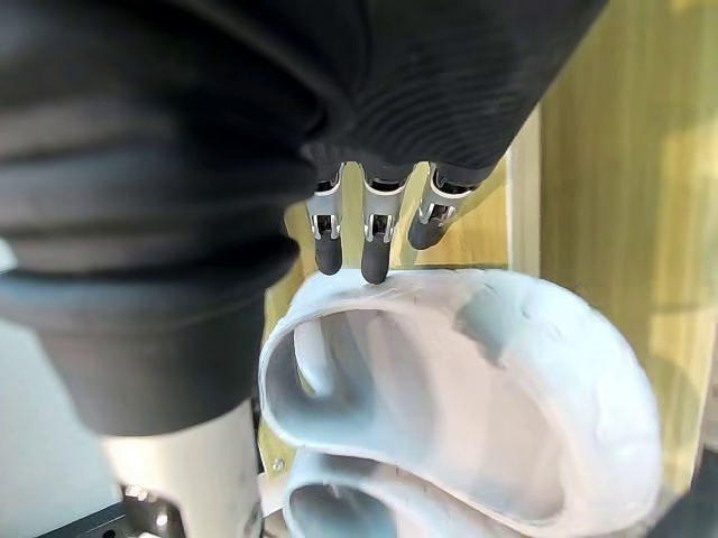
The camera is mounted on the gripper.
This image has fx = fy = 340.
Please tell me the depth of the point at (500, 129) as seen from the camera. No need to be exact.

It's 7 cm away.

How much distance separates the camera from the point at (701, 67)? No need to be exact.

The point at (701, 67) sits about 16 cm away.

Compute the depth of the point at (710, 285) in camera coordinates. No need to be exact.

Its depth is about 19 cm.

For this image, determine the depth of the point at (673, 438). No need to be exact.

About 23 cm.

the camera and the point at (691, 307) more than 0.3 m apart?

no

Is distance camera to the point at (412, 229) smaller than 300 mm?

yes

